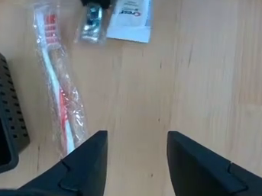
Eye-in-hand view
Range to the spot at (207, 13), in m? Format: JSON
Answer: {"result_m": 0.214}
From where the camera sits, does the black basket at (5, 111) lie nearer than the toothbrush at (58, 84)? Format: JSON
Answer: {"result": true}
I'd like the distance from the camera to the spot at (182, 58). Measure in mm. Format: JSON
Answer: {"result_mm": 213}
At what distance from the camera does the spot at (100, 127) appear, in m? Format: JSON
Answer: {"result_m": 0.215}
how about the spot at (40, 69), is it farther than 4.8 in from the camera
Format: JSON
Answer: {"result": true}
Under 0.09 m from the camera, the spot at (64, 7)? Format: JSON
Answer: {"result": false}
